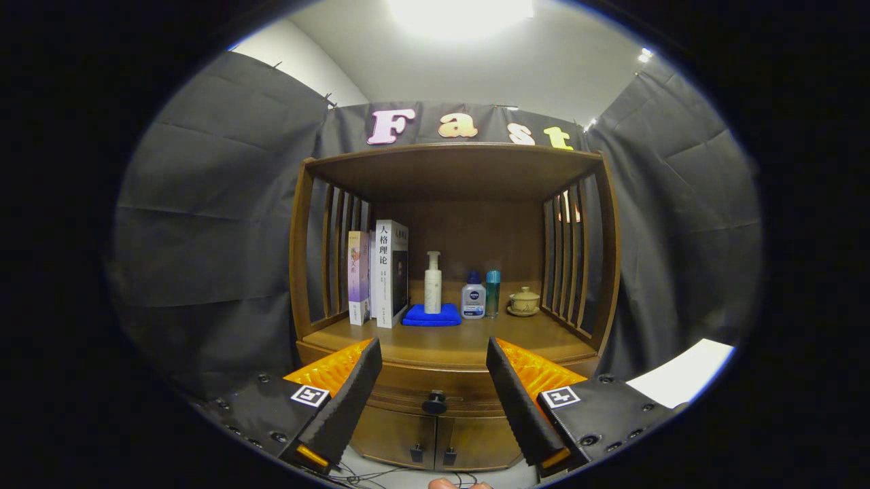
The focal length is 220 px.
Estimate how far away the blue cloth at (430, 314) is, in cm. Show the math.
True span: about 12.3 cm
Edges: (406, 314), (459, 314)
Span in the image = 459 - 406 = 53 px
Distance from the camera = focal length * true span / span in the image = 220 * 12.3 / 53 = 51.1 cm
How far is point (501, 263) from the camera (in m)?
0.630
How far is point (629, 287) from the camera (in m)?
0.736
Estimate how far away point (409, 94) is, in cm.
175.8
